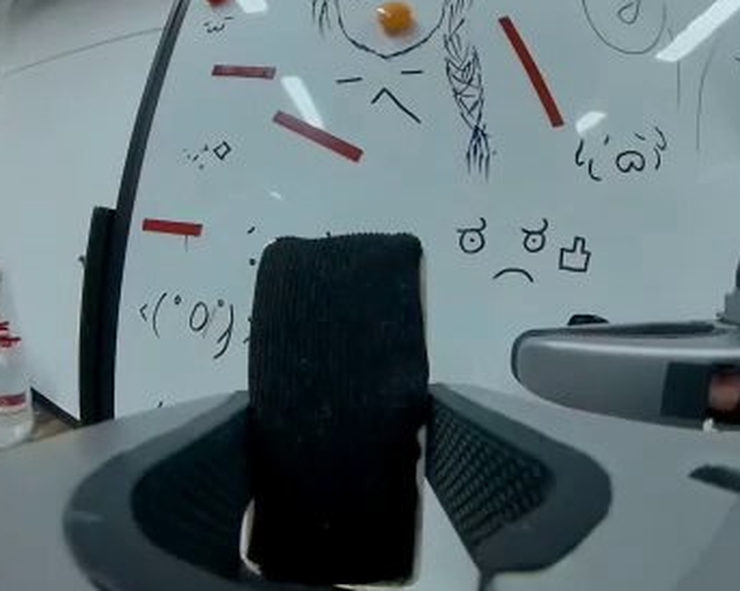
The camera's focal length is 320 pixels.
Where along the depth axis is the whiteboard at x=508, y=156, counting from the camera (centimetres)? about 21.9 centimeters
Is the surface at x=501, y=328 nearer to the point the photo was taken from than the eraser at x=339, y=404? no
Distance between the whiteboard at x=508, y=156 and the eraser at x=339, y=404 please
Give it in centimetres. about 21.7 centimeters
